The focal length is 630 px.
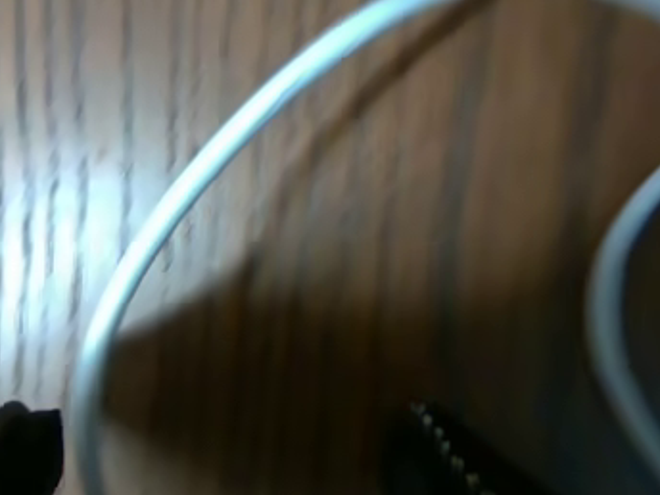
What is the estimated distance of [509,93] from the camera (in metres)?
0.095

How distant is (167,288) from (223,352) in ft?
0.046

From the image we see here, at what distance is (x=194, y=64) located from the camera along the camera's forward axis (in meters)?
0.094

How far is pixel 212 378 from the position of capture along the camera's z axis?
103 millimetres

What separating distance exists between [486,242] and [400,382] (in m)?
0.026

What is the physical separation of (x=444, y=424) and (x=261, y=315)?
31mm

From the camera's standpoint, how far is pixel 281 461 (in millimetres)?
106

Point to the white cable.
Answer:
(183, 200)

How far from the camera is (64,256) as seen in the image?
9.9 centimetres

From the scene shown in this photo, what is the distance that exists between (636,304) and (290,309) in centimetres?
5.1

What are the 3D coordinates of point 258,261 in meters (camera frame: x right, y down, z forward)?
(-0.012, 0.002, 0.099)

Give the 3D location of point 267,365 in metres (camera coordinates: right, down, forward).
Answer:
(-0.011, 0.019, 0.103)

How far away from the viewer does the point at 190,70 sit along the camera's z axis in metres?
0.094

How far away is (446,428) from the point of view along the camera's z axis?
0.089m

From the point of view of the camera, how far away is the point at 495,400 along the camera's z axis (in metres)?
0.104
